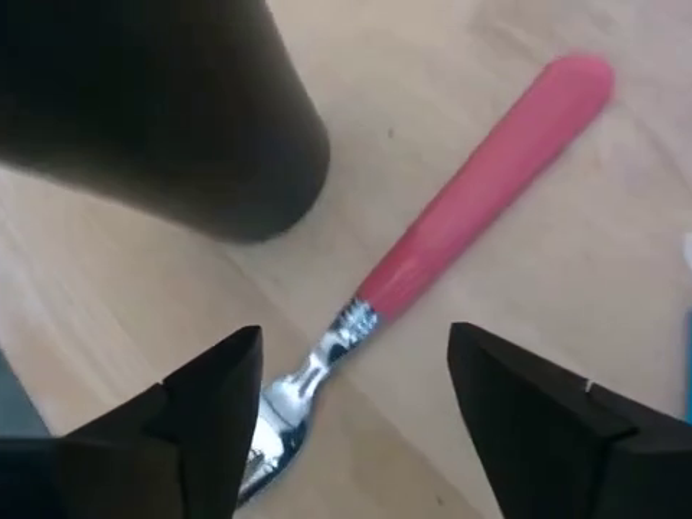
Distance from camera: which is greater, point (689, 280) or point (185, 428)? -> Point (689, 280)
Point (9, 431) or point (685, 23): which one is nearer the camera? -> Point (685, 23)
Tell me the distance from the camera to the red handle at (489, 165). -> 14.0 centimeters
